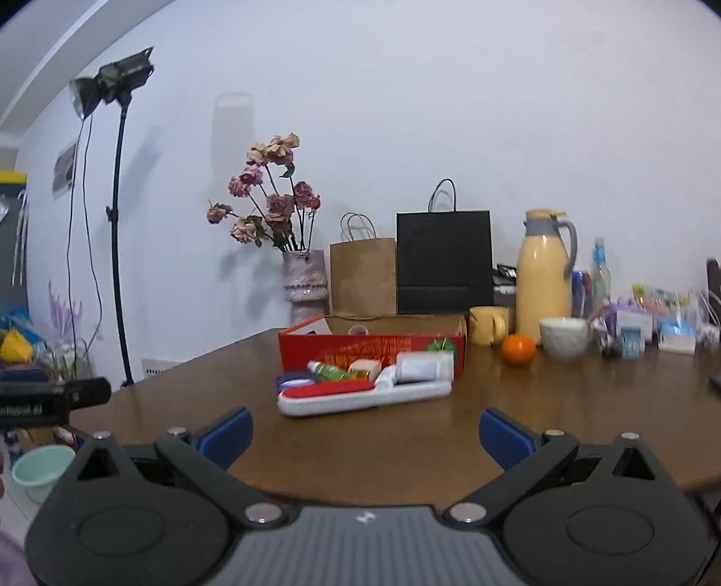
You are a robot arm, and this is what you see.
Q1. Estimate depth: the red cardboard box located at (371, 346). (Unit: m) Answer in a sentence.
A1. From where the picture was taken, the red cardboard box located at (371, 346) is about 0.578 m away.

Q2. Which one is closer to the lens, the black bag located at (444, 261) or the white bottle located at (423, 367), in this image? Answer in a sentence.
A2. Depth-wise, of the black bag located at (444, 261) and the white bottle located at (423, 367), the nearer is the white bottle.

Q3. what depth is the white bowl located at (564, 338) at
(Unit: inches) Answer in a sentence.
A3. The white bowl located at (564, 338) appears at a camera distance of 22.6 in.

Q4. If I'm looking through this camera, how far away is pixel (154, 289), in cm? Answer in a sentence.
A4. Pixel (154, 289) is at a depth of 132.5 cm.

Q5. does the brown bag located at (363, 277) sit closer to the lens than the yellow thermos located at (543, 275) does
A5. Nope

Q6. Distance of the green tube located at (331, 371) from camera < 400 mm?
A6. Nope

